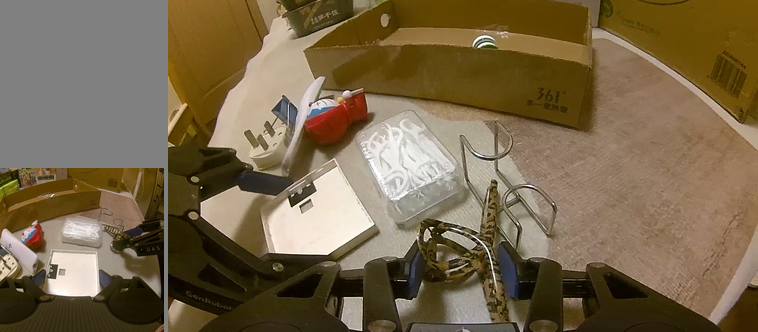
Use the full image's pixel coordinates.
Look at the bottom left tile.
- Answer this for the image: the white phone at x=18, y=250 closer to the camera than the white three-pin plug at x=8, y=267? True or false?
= False.
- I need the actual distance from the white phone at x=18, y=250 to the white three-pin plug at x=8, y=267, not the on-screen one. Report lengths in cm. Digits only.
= 4.0
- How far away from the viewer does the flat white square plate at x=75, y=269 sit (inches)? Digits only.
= 6.1
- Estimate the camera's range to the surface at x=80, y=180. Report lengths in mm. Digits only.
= 441
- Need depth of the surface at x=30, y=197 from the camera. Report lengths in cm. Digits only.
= 32.4
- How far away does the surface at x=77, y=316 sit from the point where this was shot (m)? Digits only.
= 0.044
